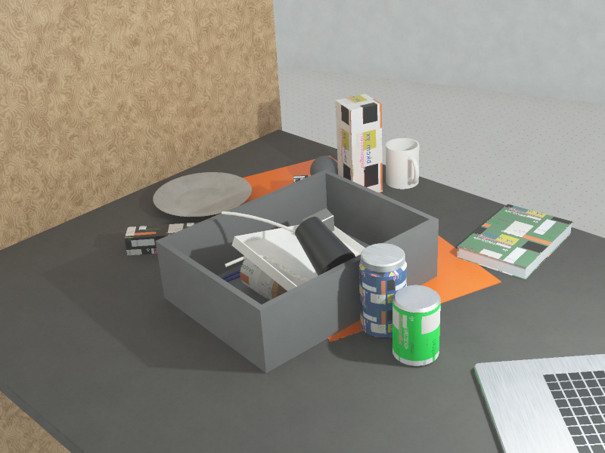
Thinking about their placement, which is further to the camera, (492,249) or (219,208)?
(219,208)

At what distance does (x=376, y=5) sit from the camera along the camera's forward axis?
4.602m

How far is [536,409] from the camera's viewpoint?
1.213m

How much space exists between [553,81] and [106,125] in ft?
10.121

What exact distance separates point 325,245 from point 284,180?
0.594m

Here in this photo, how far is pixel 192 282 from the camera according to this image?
1.426 meters

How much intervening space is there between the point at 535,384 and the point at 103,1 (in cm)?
112.5

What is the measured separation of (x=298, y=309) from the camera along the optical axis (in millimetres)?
1333

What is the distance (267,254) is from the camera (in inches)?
58.08

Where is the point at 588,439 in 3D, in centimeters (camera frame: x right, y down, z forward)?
(39.1, 29.1, 115.5)

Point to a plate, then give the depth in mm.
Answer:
[202, 194], 1893 mm

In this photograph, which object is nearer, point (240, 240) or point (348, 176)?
point (240, 240)

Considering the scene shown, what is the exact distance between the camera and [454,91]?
178.62 inches

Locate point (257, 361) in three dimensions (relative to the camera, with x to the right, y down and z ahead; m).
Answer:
(-0.071, 0.214, 1.344)

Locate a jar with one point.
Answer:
(380, 287)

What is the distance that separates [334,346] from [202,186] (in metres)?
0.673

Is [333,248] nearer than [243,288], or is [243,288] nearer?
[333,248]

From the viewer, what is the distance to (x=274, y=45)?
6.921 feet

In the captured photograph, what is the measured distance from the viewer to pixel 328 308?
4.530ft
